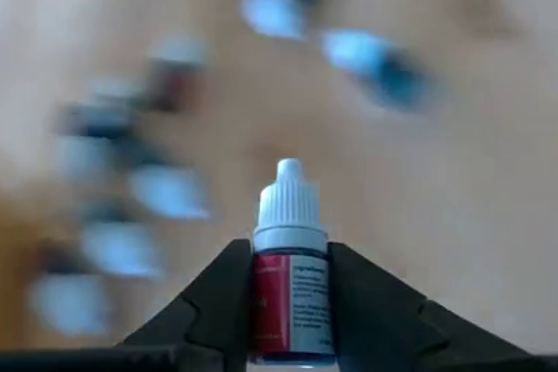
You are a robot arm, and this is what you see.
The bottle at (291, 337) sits 84 mm from the camera.
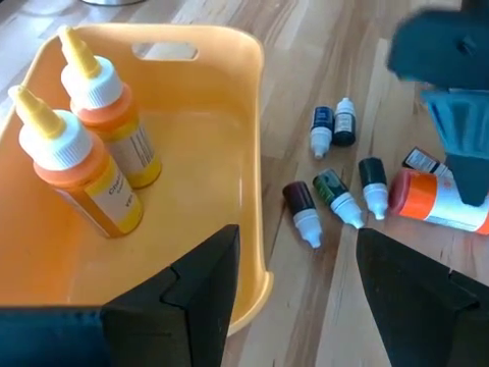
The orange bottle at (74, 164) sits 162 mm from the camera.
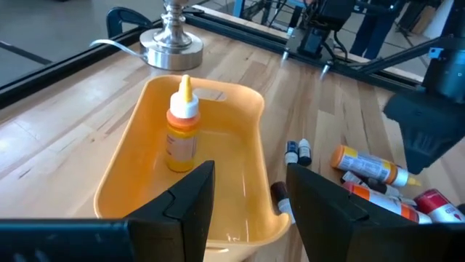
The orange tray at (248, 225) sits 250 mm from the camera.
